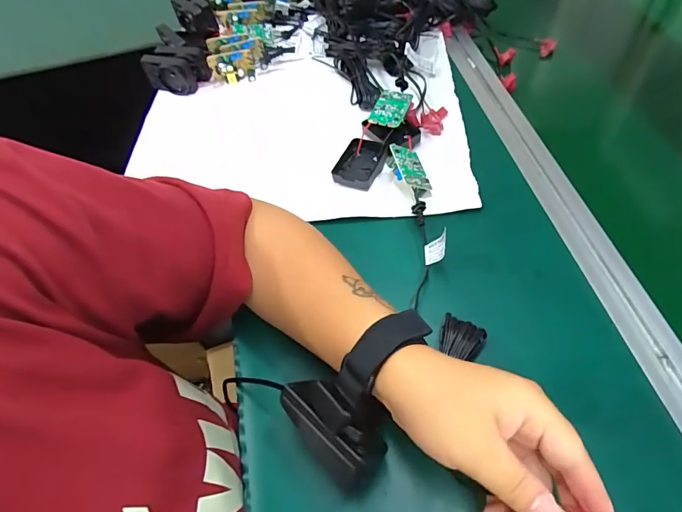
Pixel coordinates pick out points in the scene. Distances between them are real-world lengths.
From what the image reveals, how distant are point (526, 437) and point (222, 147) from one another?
0.557 m

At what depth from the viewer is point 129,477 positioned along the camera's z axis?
229 mm

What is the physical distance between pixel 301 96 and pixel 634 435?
0.517 meters

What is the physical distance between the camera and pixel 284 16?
0.629m

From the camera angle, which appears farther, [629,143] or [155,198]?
[629,143]

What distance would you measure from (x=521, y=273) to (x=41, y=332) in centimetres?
33.4

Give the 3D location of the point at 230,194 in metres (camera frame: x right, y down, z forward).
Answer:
(-0.081, -0.046, 0.337)

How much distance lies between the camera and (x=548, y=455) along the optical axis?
211 millimetres

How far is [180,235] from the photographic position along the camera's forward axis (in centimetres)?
28.4

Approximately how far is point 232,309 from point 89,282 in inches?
4.72

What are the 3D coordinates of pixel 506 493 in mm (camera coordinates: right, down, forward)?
(82, 117, 208)

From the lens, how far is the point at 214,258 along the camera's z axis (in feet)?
1.005

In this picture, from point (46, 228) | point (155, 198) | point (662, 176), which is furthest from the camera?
point (662, 176)

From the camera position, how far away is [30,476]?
196 millimetres

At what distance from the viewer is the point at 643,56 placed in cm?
79.0

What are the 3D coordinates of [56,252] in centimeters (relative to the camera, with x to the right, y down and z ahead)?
(-13.7, -0.2, 22.7)

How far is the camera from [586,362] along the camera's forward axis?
0.317m

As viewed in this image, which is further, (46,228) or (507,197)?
(507,197)

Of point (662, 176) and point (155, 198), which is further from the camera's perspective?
point (662, 176)

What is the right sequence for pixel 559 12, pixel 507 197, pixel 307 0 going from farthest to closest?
1. pixel 559 12
2. pixel 307 0
3. pixel 507 197

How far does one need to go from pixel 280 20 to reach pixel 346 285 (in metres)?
0.490

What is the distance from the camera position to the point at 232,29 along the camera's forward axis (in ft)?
2.024

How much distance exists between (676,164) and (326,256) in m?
0.967
